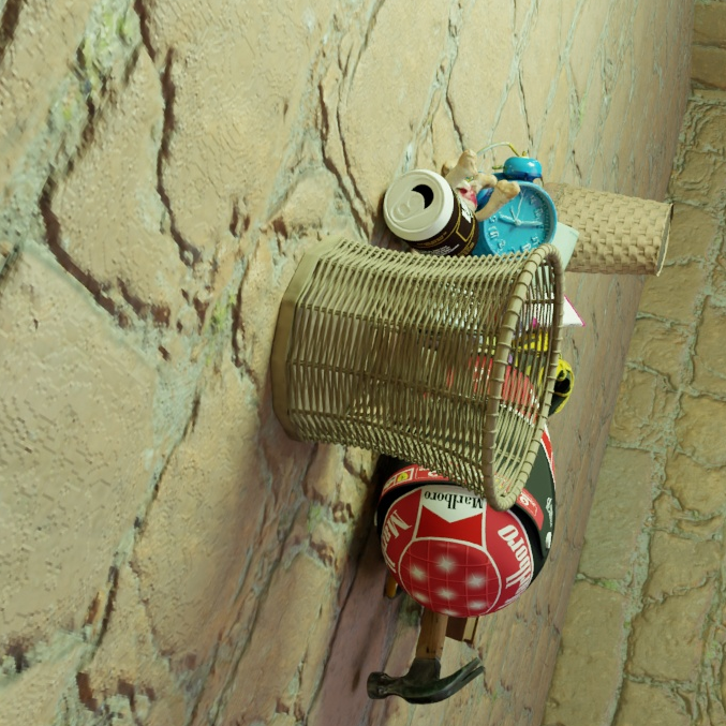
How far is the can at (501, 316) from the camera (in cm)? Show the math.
Opposite edges: (486, 256), (513, 336)
Actual size parallel to the image plane ≈ 11.4 cm
Size in the image = √((513 - 486)² + (336 - 256)²) = 84 px
Focal length ≈ 980 px
Depth = focal length × actual size / size in the image = 980 × 11.4 / 84 = 133.0 cm
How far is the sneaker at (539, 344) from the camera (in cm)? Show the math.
Opposite edges: (566, 297), (549, 416)
Actual size parallel to the image plane ≈ 18.9 cm
Size in the image = √((566 - 549)² + (416 - 297)²) = 120 px
Depth = focal length × actual size / size in the image = 980 × 18.9 / 120 = 154.3 cm
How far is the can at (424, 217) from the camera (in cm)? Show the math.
Opposite edges: (382, 209), (474, 209)
Actual size parallel to the image plane ≈ 9.4 cm
Size in the image = 474 - 382 = 92 px
Depth = focal length × actual size / size in the image = 980 × 9.4 / 92 = 100.1 cm
